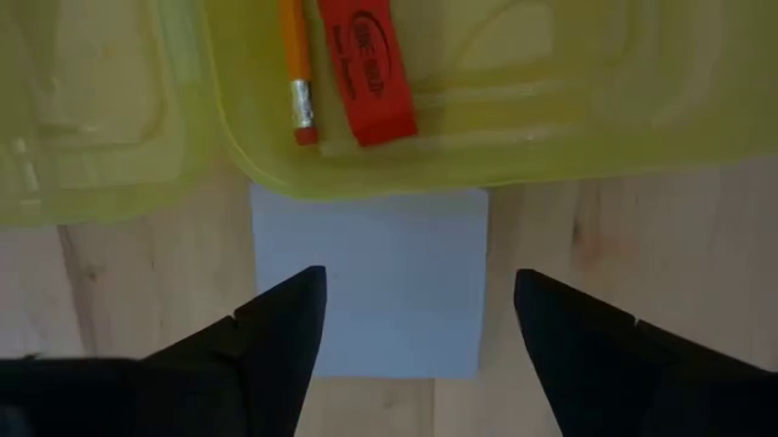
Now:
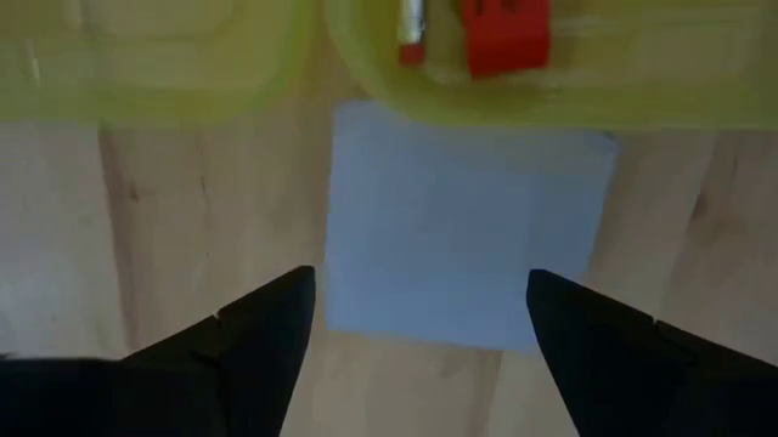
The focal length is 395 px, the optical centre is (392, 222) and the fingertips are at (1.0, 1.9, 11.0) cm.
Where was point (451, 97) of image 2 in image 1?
[344, 172]
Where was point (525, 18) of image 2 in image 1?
[391, 98]
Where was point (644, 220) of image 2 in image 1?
[531, 253]
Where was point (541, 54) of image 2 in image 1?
[409, 127]
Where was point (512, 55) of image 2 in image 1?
[386, 130]
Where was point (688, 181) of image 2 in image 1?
[561, 217]
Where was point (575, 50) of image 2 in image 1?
[440, 120]
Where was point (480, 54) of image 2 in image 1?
[361, 130]
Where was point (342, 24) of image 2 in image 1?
[242, 123]
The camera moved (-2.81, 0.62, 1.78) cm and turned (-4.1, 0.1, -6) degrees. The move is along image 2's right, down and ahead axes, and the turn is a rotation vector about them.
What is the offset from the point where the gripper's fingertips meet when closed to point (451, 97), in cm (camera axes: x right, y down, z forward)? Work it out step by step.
Same point in image 1: (344, 172)
Lens distortion: small
Without the rotation = (344, 172) rotated by (4.1, -0.1, 6) degrees = (350, 138)
Shift in x = 350 - 451 = -101 px
Pixels from centre = 350 - 392 = -42 px
Depth = (focal length · move right - pixels from centre · move ahead) / shift = (395 · (-2.81) - (-42) · 1.78) / (-101) = (-1109.95 - (-74.76)) / (-101) = -1035.19 / (-101) = 10.2 cm
Right of the camera = (x - centre x) · depth / focal length = (451 - 392) · 10.2 / 395 = 1.5 cm
Down from the camera = (y - centre y) · depth / focal length = (97 - 222) · 10.2 / 395 = -3.2 cm
From the fingertips = (right, down, depth) - fingertips = (1.5, -3.2, 10.2) - (1.0, 1.9, 11.0) = (0.5, -5.1, -0.8) cm
Is that point where the fingertips would close? no
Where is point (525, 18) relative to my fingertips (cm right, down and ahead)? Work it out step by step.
Same point in image 1: (391, 98)
Lens distortion: small
Without the rotation = (391, 98) rotated by (4.1, -0.1, 6) degrees = (405, 67)
Shift in x = 405 - 525 = -120 px
Pixels from centre = 405 - 392 = 13 px
Depth = (focal length · move right - pixels from centre · move ahead) / shift = (395 · (-2.81) - 13 · 1.78) / (-120) = (-1109.95 - 23.14) / (-120) = -1133.09 / (-120) = 9.4 cm
Right of the camera = (x - centre x) · depth / focal length = (525 - 392) · 9.4 / 395 = 3.2 cm
Down from the camera = (y - centre y) · depth / focal length = (18 - 222) · 9.4 / 395 = -4.9 cm
From the fingertips = (right, down, depth) - fingertips = (3.2, -4.9, 9.4) - (1.0, 1.9, 11.0) = (2.2, -6.8, -1.6) cm
Is that point where the fingertips would close? no
